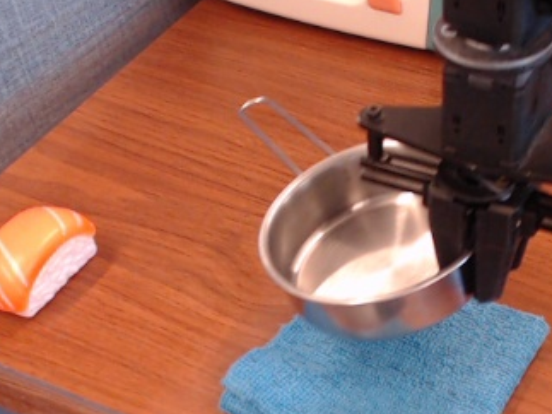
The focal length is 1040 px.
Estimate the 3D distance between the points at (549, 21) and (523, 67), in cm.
2.2
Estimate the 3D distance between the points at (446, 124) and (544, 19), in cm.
4.9
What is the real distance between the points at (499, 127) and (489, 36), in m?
0.03
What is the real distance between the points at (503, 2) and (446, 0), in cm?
2.1
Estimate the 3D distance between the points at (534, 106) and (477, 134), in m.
0.02
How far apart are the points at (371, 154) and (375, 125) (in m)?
0.02
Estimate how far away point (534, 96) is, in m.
0.35
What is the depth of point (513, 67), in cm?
32.5
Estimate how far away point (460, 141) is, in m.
0.36
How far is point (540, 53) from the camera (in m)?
0.33
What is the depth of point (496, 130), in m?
0.35
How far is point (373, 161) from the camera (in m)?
0.39
